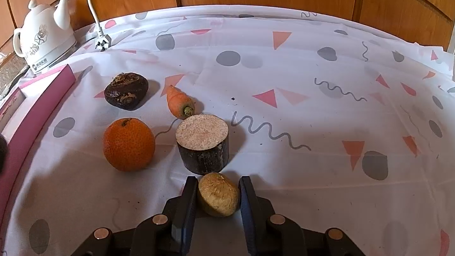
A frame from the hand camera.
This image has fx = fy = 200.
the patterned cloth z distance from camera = 15.0 centimeters
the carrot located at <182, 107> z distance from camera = 16.0 centimeters
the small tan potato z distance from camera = 10.2 centimeters
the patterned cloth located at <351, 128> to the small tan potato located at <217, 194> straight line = 13.8 centimeters
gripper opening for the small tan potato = 2.3 centimeters
